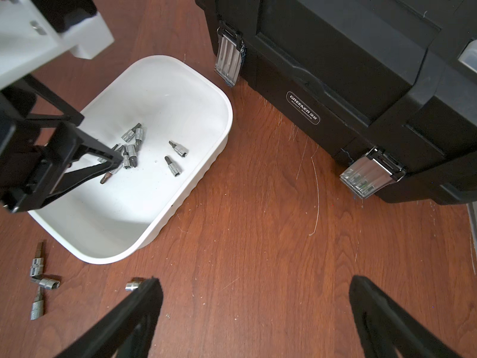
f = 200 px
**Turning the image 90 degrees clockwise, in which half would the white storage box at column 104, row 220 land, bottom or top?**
Top.

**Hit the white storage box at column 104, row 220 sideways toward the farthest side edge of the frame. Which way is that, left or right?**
Right.

